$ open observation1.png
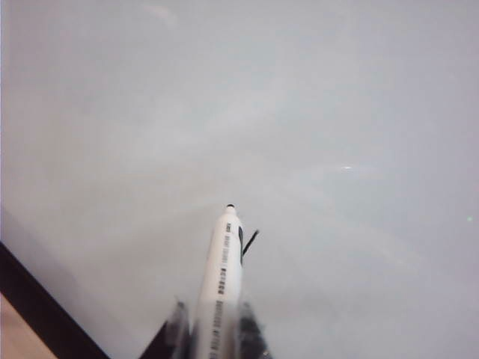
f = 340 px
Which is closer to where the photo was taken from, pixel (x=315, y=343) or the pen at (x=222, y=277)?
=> pen at (x=222, y=277)
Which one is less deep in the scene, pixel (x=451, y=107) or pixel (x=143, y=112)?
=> pixel (x=451, y=107)
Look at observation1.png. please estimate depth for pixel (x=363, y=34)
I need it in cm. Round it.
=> 40
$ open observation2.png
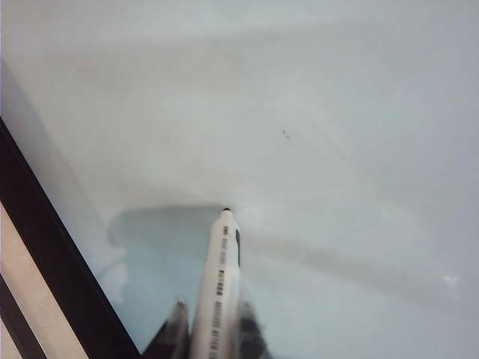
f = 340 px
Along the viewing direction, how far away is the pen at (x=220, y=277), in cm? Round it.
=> 11
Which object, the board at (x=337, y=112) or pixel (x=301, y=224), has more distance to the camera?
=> pixel (x=301, y=224)
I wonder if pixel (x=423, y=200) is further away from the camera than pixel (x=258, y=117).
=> No.
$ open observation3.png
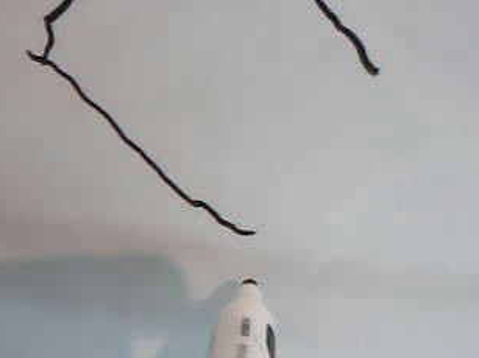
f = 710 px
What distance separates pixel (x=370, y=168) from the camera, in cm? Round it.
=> 17
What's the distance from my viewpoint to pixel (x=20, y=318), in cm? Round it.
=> 28
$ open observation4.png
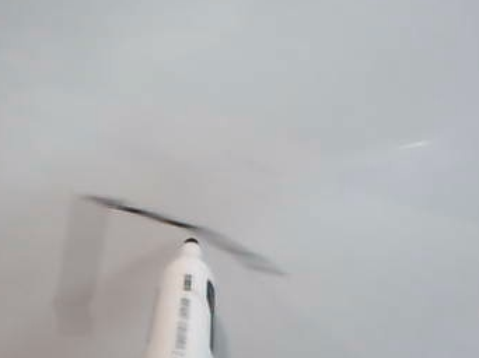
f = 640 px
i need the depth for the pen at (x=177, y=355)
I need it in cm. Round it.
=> 12
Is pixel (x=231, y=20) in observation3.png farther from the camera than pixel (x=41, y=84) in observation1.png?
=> No.
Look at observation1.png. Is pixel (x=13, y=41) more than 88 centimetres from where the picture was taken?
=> No.
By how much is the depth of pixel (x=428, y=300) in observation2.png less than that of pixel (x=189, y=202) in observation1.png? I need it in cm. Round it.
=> 29
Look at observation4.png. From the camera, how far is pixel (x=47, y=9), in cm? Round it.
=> 40
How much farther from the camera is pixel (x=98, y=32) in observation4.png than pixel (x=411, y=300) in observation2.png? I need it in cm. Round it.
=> 24
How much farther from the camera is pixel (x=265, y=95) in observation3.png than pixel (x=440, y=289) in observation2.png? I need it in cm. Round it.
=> 5
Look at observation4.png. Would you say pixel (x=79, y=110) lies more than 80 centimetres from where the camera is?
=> No.
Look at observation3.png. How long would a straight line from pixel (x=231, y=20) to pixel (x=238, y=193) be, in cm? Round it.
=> 5
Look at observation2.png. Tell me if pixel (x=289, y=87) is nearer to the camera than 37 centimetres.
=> Yes.
